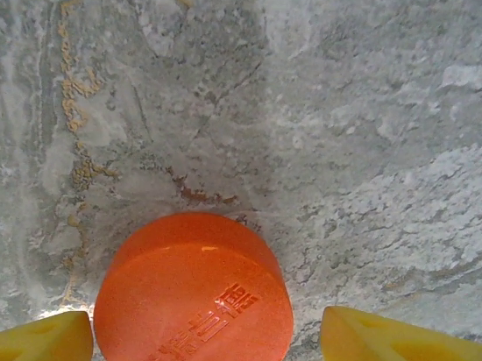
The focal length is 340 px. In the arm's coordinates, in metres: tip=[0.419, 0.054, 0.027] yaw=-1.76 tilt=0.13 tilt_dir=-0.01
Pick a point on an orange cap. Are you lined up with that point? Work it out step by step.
Orange cap: at (192, 305)
Going straight down, the gripper lands at: (206, 325)
Error right in the picture ≈ -0.003 m
Error up in the picture ≈ 0.012 m
Picture right, in the arm's axes = (cos(yaw), sin(yaw)) = (cos(-1.76), sin(-1.76)) = (-0.188, -0.982)
Picture up, in the arm's axes = (-sin(yaw), cos(yaw)) = (0.982, -0.188)
Move = error right · picture right + error up · picture up = -0.003 · (-0.188, -0.982) + 0.012 · (0.982, -0.188) = (0.012, 0.001) m
New position = tip + move = (0.419, 0.054) + (0.012, 0.001) = (0.431, 0.055) m
Length of the move = √(0.012² + 0.001²) = 0.012 m
Lined up (within 0.02 m)? 0.012 < 0.02, so yes
